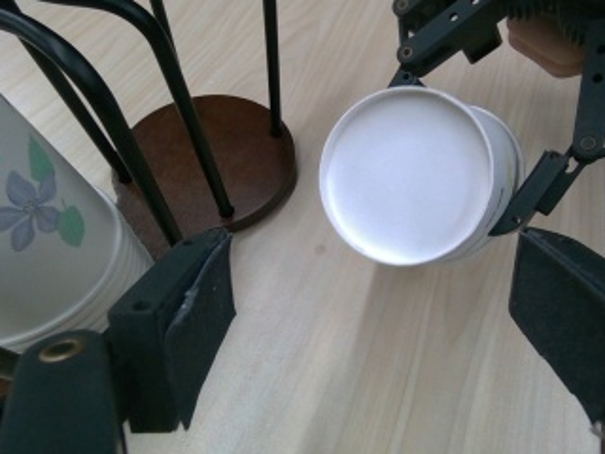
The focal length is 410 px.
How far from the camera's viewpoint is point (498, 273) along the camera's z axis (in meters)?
0.21

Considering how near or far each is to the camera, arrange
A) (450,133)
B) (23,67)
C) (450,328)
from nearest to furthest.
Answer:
(450,133)
(450,328)
(23,67)

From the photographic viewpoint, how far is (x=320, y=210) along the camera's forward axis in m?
0.24

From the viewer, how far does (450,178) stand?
11.4 centimetres

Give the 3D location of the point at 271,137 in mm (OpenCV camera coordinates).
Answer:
(-19, -56, 256)

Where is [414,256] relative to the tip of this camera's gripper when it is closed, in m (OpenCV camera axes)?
(0.015, 0.001, 0.007)

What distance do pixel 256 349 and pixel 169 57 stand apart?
0.425 feet

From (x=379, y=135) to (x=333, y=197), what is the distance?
24 mm

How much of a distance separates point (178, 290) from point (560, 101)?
31.3 centimetres

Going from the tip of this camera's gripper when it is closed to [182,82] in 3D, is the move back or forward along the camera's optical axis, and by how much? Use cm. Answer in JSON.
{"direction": "forward", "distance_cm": 4.0}

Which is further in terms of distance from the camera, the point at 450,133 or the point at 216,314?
the point at 450,133

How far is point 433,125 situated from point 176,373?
9.2 centimetres

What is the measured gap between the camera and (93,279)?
15.1cm

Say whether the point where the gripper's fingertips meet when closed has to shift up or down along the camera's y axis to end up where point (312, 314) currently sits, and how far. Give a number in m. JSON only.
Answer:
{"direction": "down", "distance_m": 0.036}

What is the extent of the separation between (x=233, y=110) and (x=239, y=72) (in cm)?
5.5

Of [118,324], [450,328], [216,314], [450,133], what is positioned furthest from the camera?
[450,328]

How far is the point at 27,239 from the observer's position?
0.411 ft

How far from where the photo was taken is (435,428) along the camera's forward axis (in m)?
0.17

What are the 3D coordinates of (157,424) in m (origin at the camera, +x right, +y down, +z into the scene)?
(-0.024, 0.033, 0.070)

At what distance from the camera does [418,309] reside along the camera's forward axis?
204mm

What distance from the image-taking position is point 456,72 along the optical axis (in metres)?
0.30

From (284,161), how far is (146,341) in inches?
7.43

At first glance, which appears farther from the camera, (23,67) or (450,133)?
(23,67)

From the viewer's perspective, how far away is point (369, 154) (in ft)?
0.41

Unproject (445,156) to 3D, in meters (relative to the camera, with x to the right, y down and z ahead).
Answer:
(0.041, -0.020, 0.115)

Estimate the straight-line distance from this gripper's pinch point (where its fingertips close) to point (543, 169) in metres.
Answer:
0.09

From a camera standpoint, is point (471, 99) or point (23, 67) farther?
point (23, 67)
